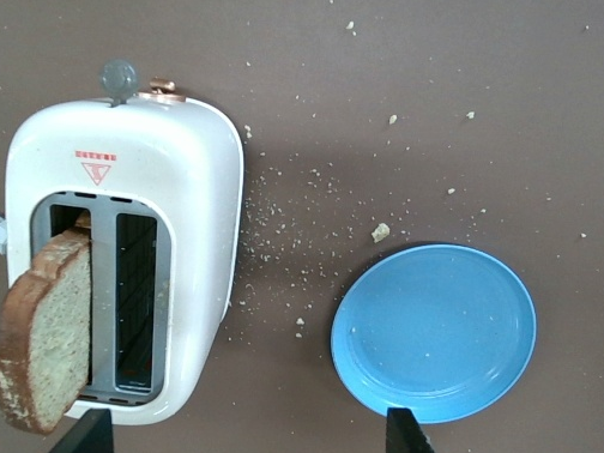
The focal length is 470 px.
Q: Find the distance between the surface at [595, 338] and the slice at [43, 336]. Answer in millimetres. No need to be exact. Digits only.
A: 507
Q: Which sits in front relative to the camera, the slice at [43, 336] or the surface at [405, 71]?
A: slice at [43, 336]
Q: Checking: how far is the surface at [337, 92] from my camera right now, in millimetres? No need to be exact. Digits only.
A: 412
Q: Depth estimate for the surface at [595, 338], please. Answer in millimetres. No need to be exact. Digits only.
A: 485
